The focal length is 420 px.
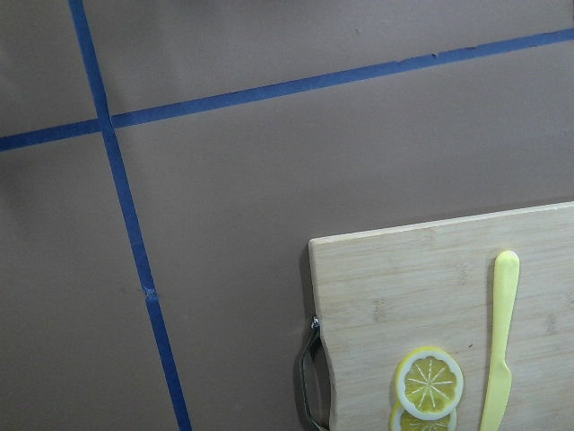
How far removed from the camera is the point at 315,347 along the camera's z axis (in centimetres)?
34.8

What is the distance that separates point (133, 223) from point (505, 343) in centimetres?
31.9

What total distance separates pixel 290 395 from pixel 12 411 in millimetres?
219

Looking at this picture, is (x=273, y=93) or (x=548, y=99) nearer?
(x=273, y=93)

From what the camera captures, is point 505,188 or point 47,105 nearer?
point 47,105

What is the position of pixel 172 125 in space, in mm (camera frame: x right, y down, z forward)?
(-88, -71, 321)

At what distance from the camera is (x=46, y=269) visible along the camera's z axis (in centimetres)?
31.7

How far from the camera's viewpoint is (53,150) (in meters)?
0.311

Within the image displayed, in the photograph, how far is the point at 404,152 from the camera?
34.5cm

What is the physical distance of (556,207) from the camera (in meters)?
0.349

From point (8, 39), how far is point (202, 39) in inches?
5.48

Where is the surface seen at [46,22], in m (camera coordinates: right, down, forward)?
(-0.176, -0.142, 0.303)

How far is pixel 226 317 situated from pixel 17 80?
0.778 feet

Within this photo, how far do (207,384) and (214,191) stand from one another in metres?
0.158

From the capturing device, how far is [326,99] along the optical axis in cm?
33.3

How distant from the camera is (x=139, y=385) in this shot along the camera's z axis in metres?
0.334

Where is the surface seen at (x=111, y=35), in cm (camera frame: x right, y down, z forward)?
(-13.1, -13.5, 31.0)

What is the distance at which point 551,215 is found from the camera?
34.8 cm

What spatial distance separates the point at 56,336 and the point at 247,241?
165 mm

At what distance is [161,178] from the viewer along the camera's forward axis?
323 millimetres
